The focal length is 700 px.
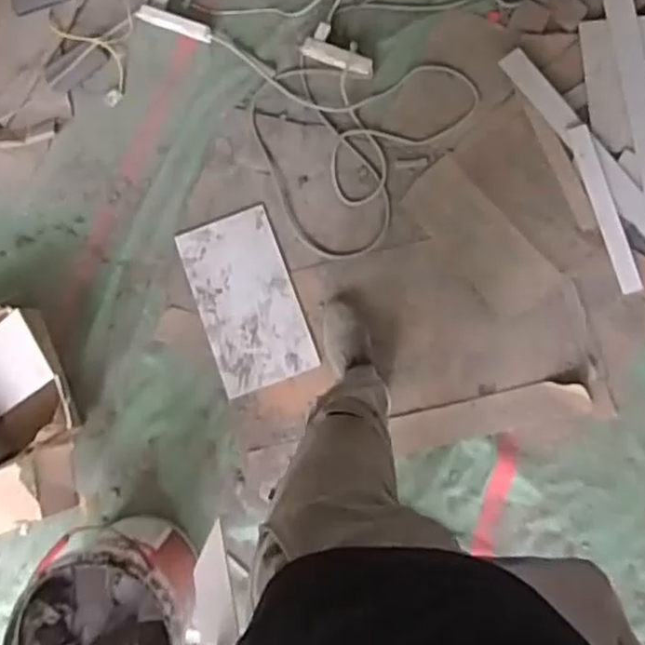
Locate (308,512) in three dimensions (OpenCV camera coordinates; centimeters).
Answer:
(-1.7, 18.8, 77.7)

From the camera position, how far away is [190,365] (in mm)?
1674

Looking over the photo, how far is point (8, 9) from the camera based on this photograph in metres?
1.64

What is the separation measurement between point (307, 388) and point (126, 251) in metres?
0.55

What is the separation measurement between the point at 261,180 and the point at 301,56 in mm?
329

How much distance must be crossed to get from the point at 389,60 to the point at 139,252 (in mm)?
777

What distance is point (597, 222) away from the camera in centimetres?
166.4

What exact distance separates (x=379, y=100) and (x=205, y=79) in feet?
1.42

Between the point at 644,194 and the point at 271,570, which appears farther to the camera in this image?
the point at 644,194

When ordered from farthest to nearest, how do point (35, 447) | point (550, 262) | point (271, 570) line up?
point (550, 262)
point (35, 447)
point (271, 570)

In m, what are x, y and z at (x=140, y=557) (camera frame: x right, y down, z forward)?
(-0.336, 0.411, 1.358)

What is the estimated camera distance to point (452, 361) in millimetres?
1696

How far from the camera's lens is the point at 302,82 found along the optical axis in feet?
5.46

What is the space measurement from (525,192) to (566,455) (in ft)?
1.99

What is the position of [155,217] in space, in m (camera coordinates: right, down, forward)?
(-0.407, -0.266, 1.665)

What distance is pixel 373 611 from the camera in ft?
1.97

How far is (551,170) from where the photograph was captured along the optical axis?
1.66m

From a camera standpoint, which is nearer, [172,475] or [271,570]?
[271,570]

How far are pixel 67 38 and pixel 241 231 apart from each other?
67.3cm

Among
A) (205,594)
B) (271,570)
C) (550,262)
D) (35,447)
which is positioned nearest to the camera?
(271,570)

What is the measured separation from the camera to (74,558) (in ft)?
4.44

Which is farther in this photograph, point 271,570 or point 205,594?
point 205,594

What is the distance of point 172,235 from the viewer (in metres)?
1.66
